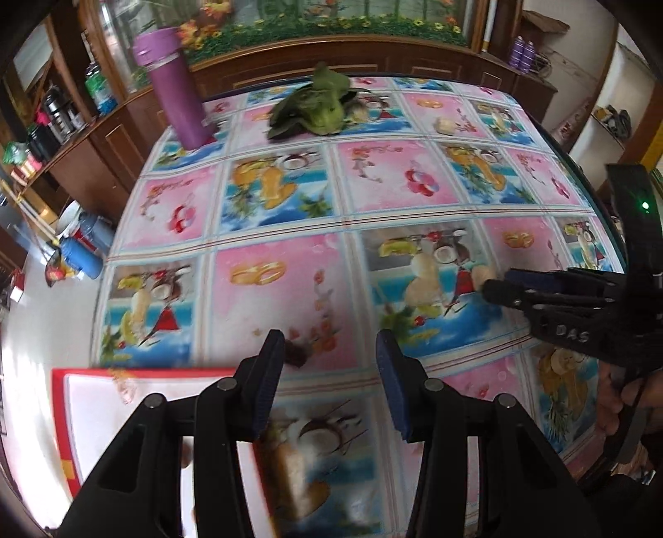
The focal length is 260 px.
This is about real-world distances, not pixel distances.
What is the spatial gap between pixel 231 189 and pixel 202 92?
1.03 m

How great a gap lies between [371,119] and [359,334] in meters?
0.32

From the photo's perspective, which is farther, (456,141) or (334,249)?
(456,141)

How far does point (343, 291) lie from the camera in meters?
0.22

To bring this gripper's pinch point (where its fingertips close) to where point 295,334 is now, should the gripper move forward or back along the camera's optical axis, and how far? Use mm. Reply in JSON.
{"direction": "forward", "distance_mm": 74}

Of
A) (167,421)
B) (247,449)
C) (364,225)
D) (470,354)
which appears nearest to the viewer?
(167,421)

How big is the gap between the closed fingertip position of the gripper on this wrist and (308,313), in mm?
83

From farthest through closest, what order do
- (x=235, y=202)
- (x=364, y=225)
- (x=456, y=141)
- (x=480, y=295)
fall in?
1. (x=456, y=141)
2. (x=235, y=202)
3. (x=364, y=225)
4. (x=480, y=295)

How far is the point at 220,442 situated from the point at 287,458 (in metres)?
0.14

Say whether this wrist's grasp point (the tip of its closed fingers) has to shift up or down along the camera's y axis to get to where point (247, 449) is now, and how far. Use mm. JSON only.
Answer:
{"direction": "down", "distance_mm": 98}

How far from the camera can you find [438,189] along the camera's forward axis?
0.882 ft

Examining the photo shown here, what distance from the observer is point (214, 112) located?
0.39 metres

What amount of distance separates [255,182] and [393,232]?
17.2cm

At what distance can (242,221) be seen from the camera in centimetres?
25.8

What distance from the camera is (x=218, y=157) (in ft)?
1.04

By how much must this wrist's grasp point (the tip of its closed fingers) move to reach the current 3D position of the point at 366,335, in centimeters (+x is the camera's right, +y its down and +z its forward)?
(3.1, 1.6, 7.1)

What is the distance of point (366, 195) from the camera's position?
10.49 inches

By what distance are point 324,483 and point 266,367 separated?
134 mm

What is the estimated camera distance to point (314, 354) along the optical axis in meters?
0.20

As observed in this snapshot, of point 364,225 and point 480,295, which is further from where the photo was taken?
point 364,225

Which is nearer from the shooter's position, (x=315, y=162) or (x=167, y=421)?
(x=167, y=421)

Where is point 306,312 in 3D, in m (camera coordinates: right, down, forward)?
(-0.019, 0.033, 0.212)

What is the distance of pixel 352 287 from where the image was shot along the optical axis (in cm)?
22.0

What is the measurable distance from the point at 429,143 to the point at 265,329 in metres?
0.32

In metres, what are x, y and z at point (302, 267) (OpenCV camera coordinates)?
(-0.024, -0.005, 0.231)

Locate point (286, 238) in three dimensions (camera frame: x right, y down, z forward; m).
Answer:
(-0.041, -0.033, 0.245)

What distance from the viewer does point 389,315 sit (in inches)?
8.18
